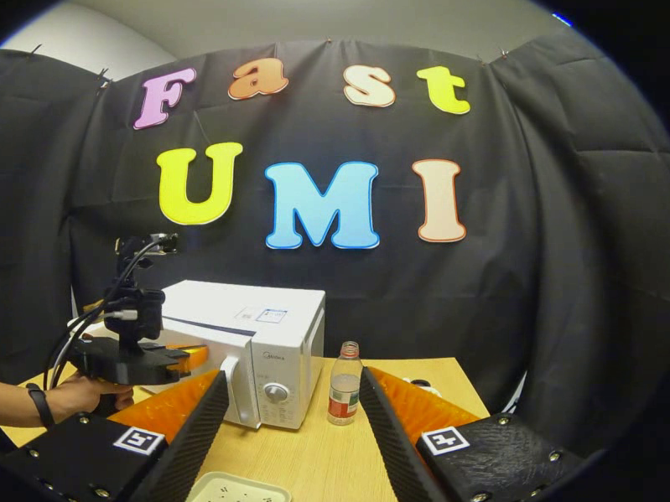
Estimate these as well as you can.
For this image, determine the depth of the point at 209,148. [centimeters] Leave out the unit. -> 76.4
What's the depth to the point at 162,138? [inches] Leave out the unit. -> 30.1
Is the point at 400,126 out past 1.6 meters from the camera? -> nope
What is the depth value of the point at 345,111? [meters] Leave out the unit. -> 0.750
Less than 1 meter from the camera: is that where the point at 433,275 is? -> yep
